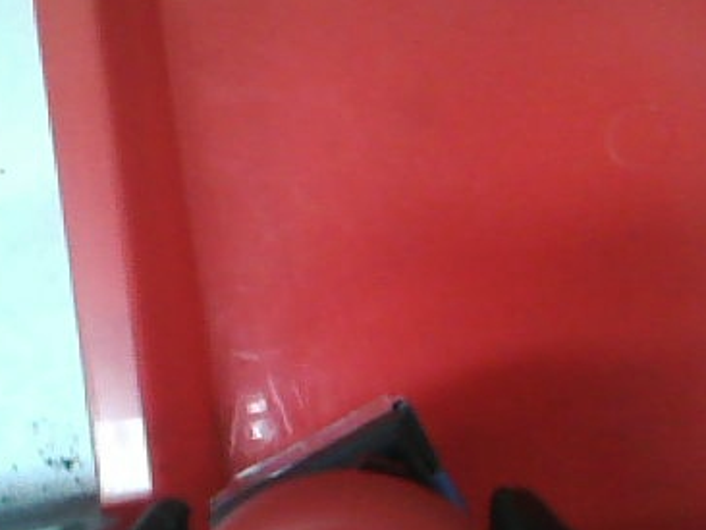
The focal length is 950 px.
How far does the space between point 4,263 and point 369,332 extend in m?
0.09

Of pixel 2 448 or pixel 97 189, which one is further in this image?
pixel 2 448

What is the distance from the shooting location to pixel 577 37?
0.24m

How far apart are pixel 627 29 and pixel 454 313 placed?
83mm

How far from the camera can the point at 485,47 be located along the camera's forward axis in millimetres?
241

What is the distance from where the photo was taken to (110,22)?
0.22 metres

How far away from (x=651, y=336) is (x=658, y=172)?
4.1 cm

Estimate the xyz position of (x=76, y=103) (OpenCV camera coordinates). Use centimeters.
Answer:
(-6.0, -3.5, 20.9)

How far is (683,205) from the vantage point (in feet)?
0.78

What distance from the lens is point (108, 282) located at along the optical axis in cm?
20.3

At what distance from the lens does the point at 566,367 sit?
231 millimetres

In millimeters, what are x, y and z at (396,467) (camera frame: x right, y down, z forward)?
(8, 36, 167)

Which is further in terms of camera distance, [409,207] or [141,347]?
[409,207]

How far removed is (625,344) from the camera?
23.2 centimetres

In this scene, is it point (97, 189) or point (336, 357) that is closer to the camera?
point (97, 189)

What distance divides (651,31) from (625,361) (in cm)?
8.2

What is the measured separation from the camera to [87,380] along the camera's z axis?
200 millimetres

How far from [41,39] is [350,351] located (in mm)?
100

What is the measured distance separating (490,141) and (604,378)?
2.54 inches

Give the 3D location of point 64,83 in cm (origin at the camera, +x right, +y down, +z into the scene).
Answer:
(-6.3, -3.9, 20.9)

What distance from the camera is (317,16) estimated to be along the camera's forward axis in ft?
0.79
